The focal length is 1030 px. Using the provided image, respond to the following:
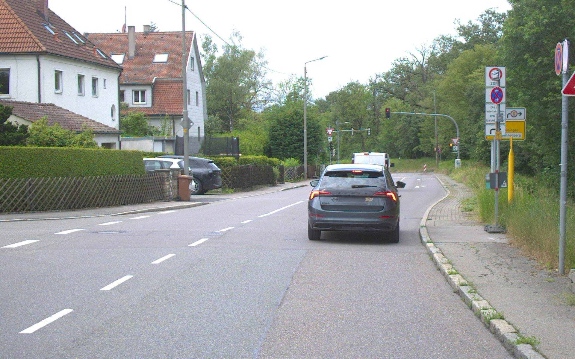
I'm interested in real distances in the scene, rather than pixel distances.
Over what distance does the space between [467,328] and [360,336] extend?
1243 millimetres

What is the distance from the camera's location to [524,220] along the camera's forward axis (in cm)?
1760

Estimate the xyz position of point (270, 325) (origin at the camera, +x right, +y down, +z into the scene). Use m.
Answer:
(-0.14, 1.40, 9.64)

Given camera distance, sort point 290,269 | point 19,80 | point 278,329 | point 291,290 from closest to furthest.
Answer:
point 278,329, point 291,290, point 290,269, point 19,80

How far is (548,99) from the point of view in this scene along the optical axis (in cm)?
4787

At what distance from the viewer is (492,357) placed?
8203 mm

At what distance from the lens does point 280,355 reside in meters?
8.22

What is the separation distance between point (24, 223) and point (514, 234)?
11865 millimetres

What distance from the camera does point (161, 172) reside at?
125 feet

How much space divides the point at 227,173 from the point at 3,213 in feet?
61.3

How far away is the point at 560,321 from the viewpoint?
9439mm

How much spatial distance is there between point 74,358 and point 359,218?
35.2 ft

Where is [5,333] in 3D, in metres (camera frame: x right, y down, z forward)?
(-2.45, 1.37, 8.98)

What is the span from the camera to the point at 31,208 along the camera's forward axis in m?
28.2

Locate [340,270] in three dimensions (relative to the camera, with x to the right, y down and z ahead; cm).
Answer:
(77, 132, 1435)

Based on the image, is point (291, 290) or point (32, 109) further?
point (32, 109)

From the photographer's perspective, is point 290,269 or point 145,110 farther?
point 145,110

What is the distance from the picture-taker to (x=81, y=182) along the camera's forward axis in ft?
96.9

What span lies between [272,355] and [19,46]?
46583 millimetres

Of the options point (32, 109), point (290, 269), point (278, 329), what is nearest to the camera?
point (278, 329)

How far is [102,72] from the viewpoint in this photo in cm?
5953

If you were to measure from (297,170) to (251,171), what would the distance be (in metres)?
20.8

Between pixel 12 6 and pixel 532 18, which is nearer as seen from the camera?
pixel 532 18
